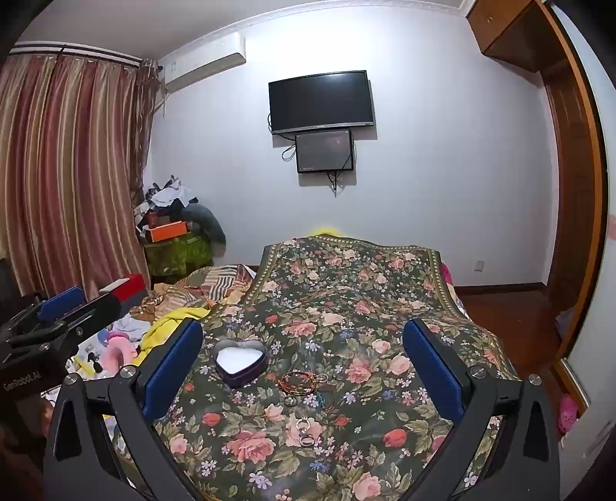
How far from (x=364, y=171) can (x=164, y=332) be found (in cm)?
151.6

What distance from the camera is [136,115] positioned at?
1545 millimetres

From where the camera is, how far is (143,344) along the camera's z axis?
0.553 meters

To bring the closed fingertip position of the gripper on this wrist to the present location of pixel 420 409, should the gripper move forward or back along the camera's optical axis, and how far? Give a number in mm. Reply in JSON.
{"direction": "forward", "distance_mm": 95}

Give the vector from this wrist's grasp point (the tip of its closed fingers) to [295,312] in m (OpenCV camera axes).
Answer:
(-0.011, 0.094, 0.402)

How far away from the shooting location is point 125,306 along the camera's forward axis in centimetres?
100.7

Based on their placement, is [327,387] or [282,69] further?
[282,69]

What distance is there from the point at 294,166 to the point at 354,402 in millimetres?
1624

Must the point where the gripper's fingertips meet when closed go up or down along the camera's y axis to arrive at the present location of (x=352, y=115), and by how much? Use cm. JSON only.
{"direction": "up", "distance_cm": 98.1}

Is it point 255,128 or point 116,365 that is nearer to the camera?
point 116,365

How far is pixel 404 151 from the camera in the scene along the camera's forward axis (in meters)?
1.428

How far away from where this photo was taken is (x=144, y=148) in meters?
1.774

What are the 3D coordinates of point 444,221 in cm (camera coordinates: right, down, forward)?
(104.8, -24.8, 149.7)

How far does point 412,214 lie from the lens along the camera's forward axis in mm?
1551

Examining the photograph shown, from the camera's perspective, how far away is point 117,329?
730 mm

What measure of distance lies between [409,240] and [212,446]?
170.3 cm

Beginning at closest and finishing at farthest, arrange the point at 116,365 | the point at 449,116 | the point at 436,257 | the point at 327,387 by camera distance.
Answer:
the point at 327,387, the point at 116,365, the point at 436,257, the point at 449,116

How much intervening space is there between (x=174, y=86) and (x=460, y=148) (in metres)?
2.546

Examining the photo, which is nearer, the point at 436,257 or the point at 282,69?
the point at 436,257

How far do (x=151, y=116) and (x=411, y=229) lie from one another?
2.603 m

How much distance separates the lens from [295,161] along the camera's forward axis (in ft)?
5.418

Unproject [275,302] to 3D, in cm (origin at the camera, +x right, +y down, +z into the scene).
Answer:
(-8.1, 15.0, 74.7)

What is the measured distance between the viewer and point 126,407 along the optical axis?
46mm

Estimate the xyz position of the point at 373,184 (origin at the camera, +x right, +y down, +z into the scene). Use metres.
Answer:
(0.513, -0.496, 1.561)

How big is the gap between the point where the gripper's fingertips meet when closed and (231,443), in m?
0.256

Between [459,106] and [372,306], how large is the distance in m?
1.664

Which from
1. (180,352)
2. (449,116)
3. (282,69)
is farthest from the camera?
(282,69)
